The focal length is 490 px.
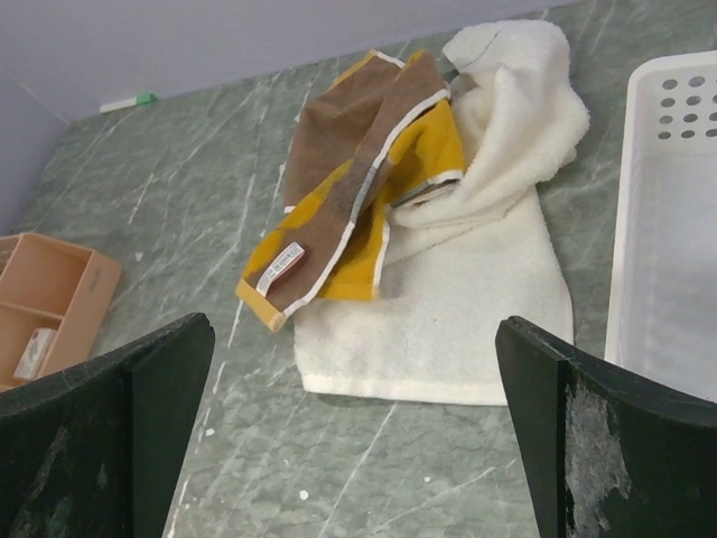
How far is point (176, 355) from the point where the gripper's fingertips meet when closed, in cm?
5.1

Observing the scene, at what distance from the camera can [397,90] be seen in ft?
1.29

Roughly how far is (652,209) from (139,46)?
0.66 m

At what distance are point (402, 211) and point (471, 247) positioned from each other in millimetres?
63

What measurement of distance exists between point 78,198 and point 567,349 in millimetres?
765

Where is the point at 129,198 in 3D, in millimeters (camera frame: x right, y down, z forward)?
(-305, -93, 653)

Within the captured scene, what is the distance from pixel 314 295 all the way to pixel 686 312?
0.873 feet

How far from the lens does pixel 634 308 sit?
322 mm

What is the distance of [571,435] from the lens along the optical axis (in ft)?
0.30

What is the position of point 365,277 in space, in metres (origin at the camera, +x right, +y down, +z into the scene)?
(0.006, 0.007, 0.387)

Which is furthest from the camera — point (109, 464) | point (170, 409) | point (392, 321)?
point (392, 321)

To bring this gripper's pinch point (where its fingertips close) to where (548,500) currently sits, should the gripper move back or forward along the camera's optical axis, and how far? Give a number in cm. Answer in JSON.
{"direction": "back", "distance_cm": 4.4}

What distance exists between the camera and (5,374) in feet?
1.69

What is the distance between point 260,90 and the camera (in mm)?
634

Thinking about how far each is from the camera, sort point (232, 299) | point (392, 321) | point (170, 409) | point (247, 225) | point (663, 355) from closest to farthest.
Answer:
point (170, 409), point (663, 355), point (392, 321), point (232, 299), point (247, 225)

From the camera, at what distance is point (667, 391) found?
3.31 inches

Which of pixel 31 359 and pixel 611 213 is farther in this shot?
pixel 31 359

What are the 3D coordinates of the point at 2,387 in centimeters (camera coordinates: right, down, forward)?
(-36.7, 12.2, 50.7)

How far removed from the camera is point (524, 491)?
30.3cm

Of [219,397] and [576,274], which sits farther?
[219,397]

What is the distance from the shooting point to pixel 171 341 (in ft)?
0.40

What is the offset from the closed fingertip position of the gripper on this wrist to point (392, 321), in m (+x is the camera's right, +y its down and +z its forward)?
(0.029, 0.024, 0.244)

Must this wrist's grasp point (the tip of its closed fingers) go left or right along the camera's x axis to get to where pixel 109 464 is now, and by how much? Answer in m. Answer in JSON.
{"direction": "left", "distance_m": 0.046}

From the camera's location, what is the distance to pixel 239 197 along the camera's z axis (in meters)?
0.55

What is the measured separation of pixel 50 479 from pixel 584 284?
342mm

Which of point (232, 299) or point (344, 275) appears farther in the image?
point (232, 299)

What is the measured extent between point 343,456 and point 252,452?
84mm
